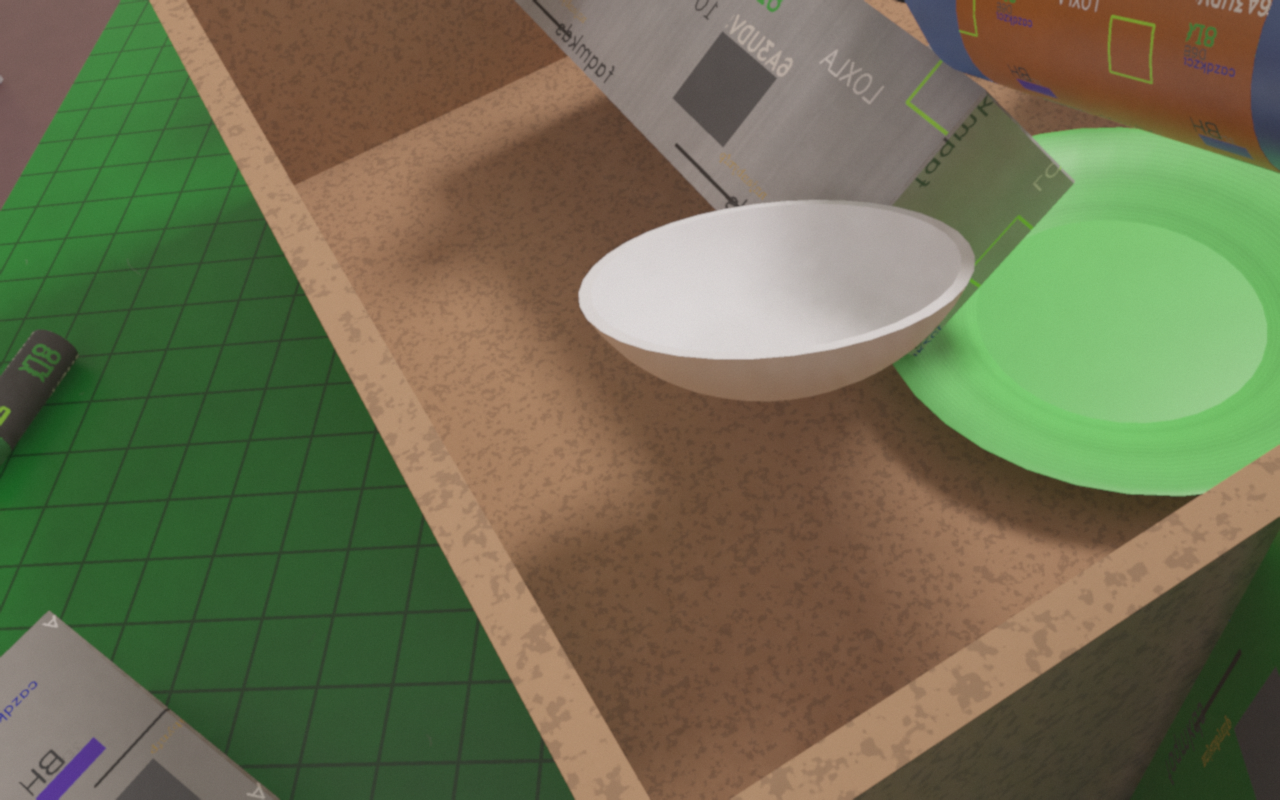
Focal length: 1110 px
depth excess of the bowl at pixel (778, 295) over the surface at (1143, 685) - 5.3 in
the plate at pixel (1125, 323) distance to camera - 14.4 in
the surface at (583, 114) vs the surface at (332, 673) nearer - The surface at (332, 673)
